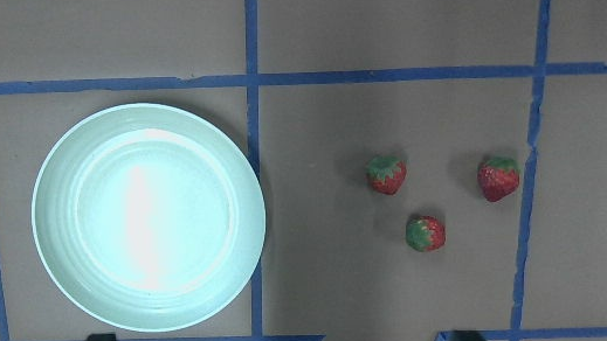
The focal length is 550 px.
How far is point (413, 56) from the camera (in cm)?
44.8
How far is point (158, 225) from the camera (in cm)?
47.6
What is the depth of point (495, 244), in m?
0.485
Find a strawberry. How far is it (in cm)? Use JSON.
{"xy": [496, 174], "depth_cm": 44.5}
